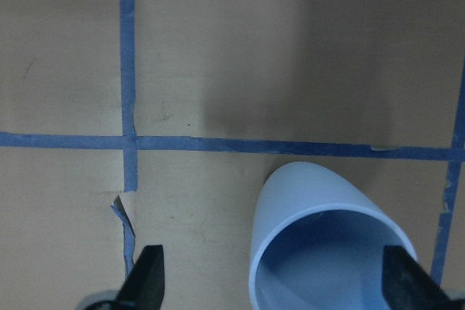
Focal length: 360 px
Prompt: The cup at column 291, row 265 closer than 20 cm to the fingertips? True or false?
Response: True

